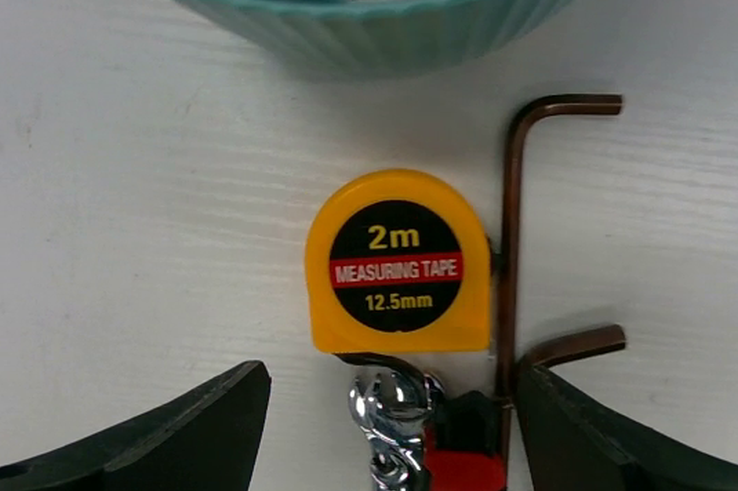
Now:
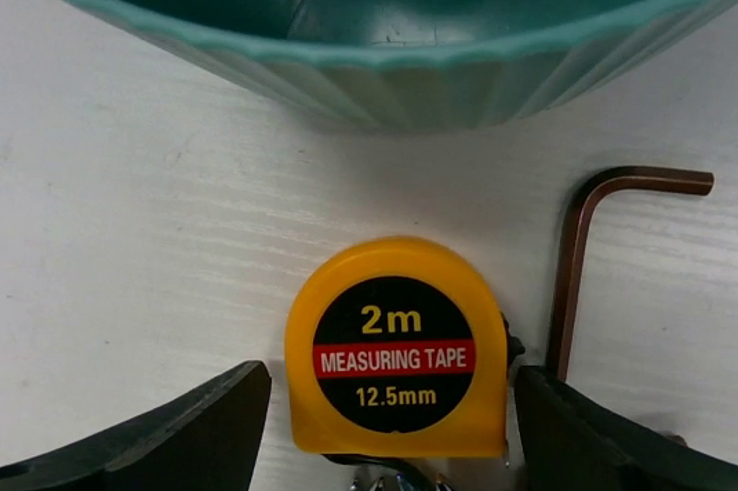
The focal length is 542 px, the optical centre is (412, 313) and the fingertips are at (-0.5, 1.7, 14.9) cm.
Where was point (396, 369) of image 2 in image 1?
[399, 278]
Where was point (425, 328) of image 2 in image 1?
[422, 243]
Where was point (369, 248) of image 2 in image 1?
[370, 179]
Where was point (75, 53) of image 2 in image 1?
[90, 20]
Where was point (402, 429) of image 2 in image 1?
[404, 329]
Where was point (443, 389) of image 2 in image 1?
[437, 294]
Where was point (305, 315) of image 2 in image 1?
[321, 236]
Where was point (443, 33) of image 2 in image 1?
out of view
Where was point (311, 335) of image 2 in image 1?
[327, 253]
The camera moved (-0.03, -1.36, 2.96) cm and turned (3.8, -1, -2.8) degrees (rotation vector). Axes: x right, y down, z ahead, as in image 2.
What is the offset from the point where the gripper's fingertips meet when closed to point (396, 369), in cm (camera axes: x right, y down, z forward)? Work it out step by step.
Same point in image 1: (399, 278)
Lens distortion: small
Corrected for the turn = (399, 278) rotated by (-3.8, 1, 2.8) degrees = (409, 314)
Disparity in y = 314 - 369 = -55 px
Pixels from centre = 314 - 313 = 1 px
Depth = (focal length × move down - pixels from centre × move ahead) / disparity = (542 × (-1.36) - 1 × 2.96) / (-55) = (-737.12 - 2.96) / (-55) = -740.08 / (-55) = 13.5 cm
Right of the camera = (x - centre x) × depth / focal length = (396 - 412) × 13.5 / 542 = -0.4 cm
Down from the camera = (y - centre y) × depth / focal length = (369 - 313) × 13.5 / 542 = 1.4 cm
Offset = (right, down, depth) - fingertips = (-0.4, 1.4, 13.5) - (-0.5, 1.7, 14.9) = (0.1, -0.3, -1.4) cm
Between the fingers? maybe
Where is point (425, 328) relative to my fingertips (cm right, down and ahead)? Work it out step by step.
Same point in image 1: (422, 243)
Lens distortion: small
Corrected for the turn = (422, 243) rotated by (-3.8, 1, 2.8) degrees = (434, 280)
Disparity in y = 280 - 328 = -48 px
Pixels from centre = 280 - 313 = -33 px
Depth = (focal length × move down - pixels from centre × move ahead) / disparity = (542 × (-1.36) - (-33) × 2.96) / (-48) = (-737.12 - (-97.68)) / (-48) = -639.44 / (-48) = 13.3 cm
Right of the camera = (x - centre x) × depth / focal length = (425 - 412) × 13.3 / 542 = 0.3 cm
Down from the camera = (y - centre y) × depth / focal length = (328 - 313) × 13.3 / 542 = 0.4 cm
Offset = (right, down, depth) - fingertips = (0.3, 0.4, 13.3) - (-0.5, 1.7, 14.9) = (0.8, -1.3, -1.6) cm
Between the fingers? no
